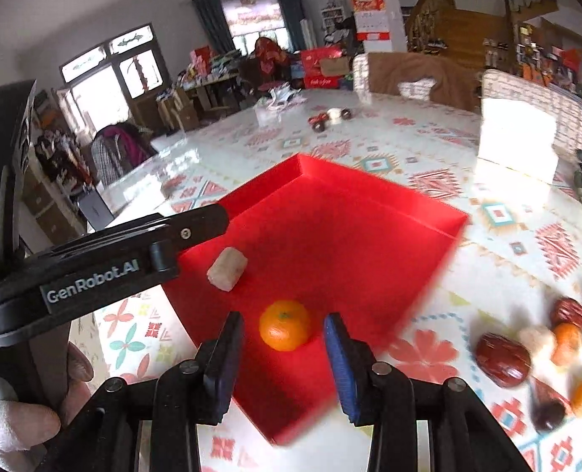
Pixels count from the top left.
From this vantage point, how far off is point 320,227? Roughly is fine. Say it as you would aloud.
twenty-seven centimetres
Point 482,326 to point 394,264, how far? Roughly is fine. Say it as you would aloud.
ten centimetres
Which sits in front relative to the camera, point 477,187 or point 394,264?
point 394,264
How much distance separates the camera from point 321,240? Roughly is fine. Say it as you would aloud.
twenty-five centimetres
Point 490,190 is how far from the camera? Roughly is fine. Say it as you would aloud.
twenty-six centimetres
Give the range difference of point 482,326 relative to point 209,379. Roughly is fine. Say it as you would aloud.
eight centimetres
